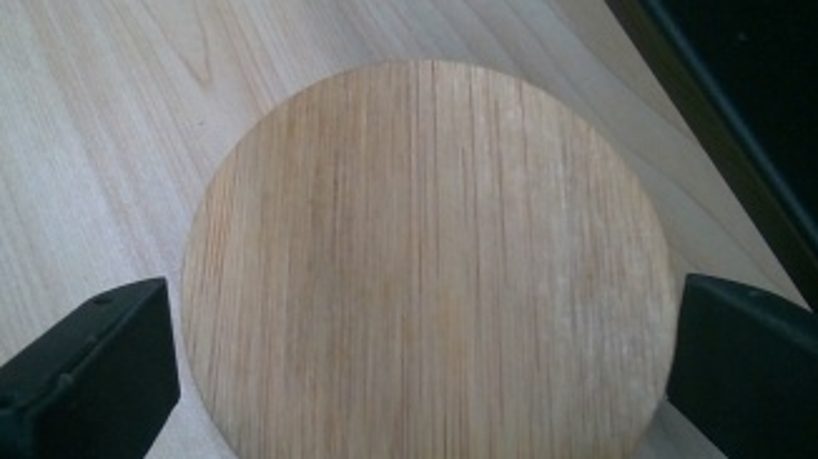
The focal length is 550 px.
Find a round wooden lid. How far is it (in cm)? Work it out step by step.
Position in the image: (432, 294)
Edge pixels: (184, 304), (676, 304)
Size in the image = 676 - 184 = 492 px
Real size: about 6.7 cm
Distance from the camera = focal length * real size / size in the image = 550 * 6.7 / 492 = 7.5 cm
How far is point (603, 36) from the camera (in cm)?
17.9
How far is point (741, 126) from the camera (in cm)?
15.2
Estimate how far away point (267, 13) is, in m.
0.177
